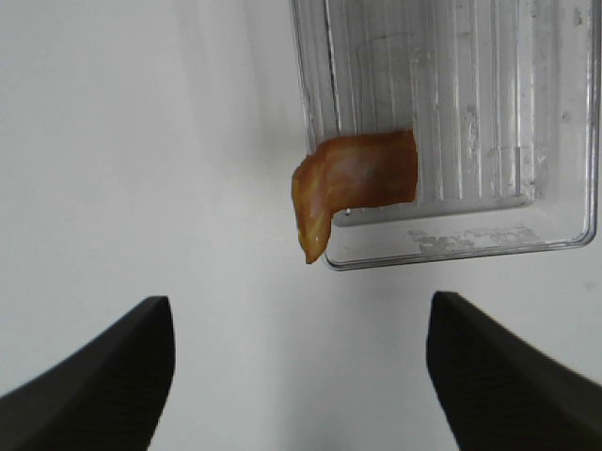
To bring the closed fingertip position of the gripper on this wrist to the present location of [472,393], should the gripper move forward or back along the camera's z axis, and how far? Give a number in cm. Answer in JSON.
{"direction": "back", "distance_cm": 2.5}

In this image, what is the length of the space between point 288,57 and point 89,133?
0.401 ft

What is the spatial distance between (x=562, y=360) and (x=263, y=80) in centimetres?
25.5

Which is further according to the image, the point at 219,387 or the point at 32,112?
the point at 219,387

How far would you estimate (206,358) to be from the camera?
304mm

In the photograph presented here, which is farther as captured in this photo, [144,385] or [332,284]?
[332,284]

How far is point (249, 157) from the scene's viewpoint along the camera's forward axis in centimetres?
27.1

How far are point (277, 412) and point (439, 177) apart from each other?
0.187 metres

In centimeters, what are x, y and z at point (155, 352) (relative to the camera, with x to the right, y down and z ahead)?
(-3.2, 3.3, 10.6)

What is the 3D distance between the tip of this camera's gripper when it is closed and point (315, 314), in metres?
0.178

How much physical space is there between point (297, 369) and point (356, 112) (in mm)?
169

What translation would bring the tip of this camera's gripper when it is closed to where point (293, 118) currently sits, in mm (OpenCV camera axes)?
(-4, -81, 144)

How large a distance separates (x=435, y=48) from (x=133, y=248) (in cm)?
21.1

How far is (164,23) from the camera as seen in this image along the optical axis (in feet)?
0.835

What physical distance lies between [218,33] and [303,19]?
47 millimetres

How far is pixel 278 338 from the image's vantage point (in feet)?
0.982

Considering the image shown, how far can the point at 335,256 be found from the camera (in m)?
0.284

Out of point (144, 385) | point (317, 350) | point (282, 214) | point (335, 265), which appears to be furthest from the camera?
point (317, 350)

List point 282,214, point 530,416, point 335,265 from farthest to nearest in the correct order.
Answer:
point 282,214
point 335,265
point 530,416

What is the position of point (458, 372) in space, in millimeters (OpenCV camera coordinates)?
(35, 37, 102)

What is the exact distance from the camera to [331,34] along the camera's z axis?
0.831 feet

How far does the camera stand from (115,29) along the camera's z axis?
0.840ft

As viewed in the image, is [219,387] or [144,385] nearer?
[144,385]

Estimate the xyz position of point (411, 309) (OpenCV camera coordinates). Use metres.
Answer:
(0.070, 0.066, 0.292)

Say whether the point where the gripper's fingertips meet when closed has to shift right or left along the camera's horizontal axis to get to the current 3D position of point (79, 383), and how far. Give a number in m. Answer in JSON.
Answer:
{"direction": "left", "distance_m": 0.036}

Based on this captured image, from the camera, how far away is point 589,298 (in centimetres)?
28.7

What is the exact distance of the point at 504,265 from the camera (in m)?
0.283
